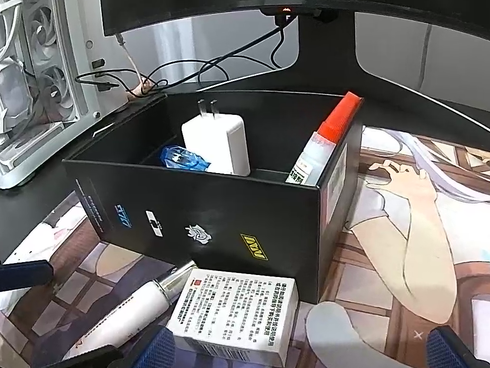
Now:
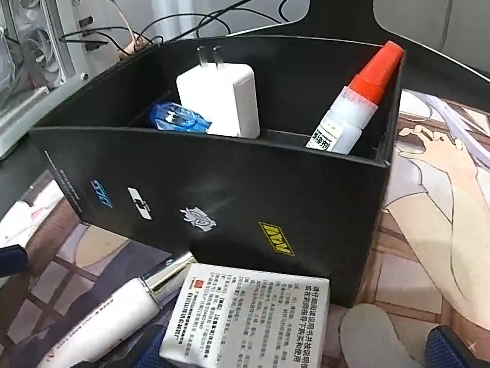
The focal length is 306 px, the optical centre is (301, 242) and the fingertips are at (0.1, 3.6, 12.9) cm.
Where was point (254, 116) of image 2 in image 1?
[245, 157]
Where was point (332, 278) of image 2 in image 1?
[297, 278]
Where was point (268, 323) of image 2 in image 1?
[247, 309]
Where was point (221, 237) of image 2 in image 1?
[214, 249]
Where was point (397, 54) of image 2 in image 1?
[355, 103]
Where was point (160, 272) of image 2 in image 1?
[168, 277]
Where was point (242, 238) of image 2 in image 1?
[230, 248]
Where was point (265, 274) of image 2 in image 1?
[247, 275]
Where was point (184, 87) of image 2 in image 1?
[188, 133]
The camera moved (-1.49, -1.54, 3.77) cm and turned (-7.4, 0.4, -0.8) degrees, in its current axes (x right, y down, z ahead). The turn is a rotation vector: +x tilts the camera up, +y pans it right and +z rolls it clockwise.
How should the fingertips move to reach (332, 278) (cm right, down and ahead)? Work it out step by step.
Match in image 1: (297, 278)
Lens distortion: small
Corrected for the turn = (297, 278) rotated by (7.4, -0.4, 0.8) degrees = (295, 238)
Parallax in y = 238 - 278 = -40 px
Pixels from centre = 238 - 242 = -4 px
Depth = (focal length * move down - pixels from centre * move ahead) / parallax = (306 * (-1.54) - (-4) * 3.77) / (-40) = (-471.24 - (-15.08)) / (-40) = -456.16 / (-40) = 11.4 cm
Right of the camera = (x - centre x) * depth / focal length = (332 - 301) * 11.4 / 306 = 1.2 cm
Down from the camera = (y - centre y) * depth / focal length = (278 - 242) * 11.4 / 306 = 1.3 cm
Offset = (right, down, depth) - fingertips = (1.2, 1.3, 11.4) - (0.1, 3.6, 12.9) = (1.1, -2.3, -1.5) cm
Between the fingers? no
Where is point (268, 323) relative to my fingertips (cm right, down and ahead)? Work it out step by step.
Match in image 1: (247, 309)
Lens distortion: small
Corrected for the turn = (247, 309) rotated by (7.4, -0.4, 0.8) degrees = (245, 268)
Parallax in y = 268 - 323 = -55 px
Pixels from centre = 268 - 242 = 26 px
Depth = (focal length * move down - pixels from centre * move ahead) / parallax = (306 * (-1.54) - 26 * 3.77) / (-55) = (-471.24 - 98.02) / (-55) = -569.26 / (-55) = 10.4 cm
Right of the camera = (x - centre x) * depth / focal length = (268 - 301) * 10.4 / 306 = -1.1 cm
Down from the camera = (y - centre y) * depth / focal length = (323 - 242) * 10.4 / 306 = 2.8 cm
Offset = (right, down, depth) - fingertips = (-1.1, 2.8, 10.4) - (0.1, 3.6, 12.9) = (-1.2, -0.8, -2.5) cm
Between the fingers? maybe
